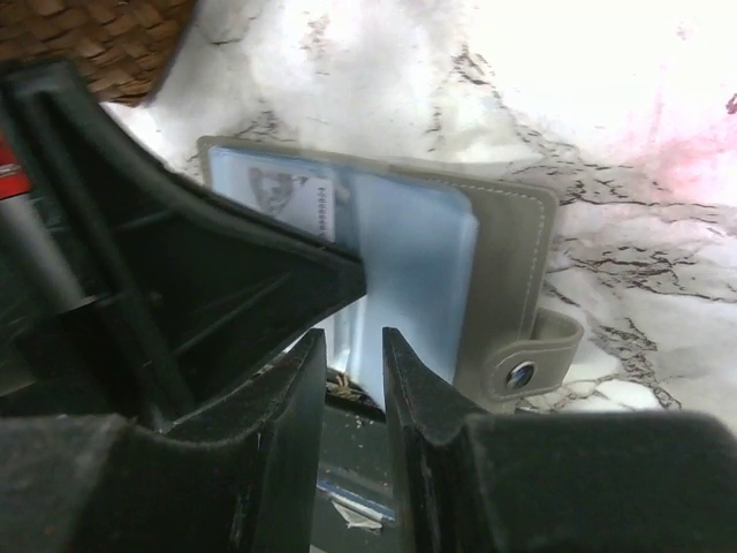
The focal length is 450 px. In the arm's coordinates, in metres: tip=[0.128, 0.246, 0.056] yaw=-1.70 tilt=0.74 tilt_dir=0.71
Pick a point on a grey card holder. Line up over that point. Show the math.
Grey card holder: pixel (510, 356)
Going straight down, the gripper lands at: (392, 310)
Error right in the image ≈ 0.049 m
Error up in the image ≈ 0.004 m
Image right, in the arm's axes = (cos(yaw), sin(yaw)) = (cos(-1.70), sin(-1.70)) = (-0.129, -0.992)
Image up, in the arm's axes = (-sin(yaw), cos(yaw)) = (0.992, -0.129)
Move = error right * image right + error up * image up = 0.049 * (-0.129, -0.992) + 0.004 * (0.992, -0.129) = (-0.002, -0.049) m
Goal = tip + move = (0.128, 0.246) + (-0.002, -0.049) = (0.126, 0.197) m
Length of the move = sqrt((-0.002)^2 + (-0.049)^2) = 0.049 m
Lined up already (within 0.02 m)? 0.049 >= 0.02, so no
